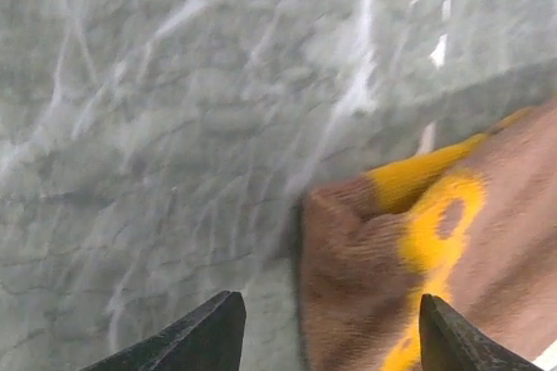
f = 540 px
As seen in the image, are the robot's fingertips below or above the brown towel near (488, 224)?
below

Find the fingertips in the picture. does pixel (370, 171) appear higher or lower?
higher

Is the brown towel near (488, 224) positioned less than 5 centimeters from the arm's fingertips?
no

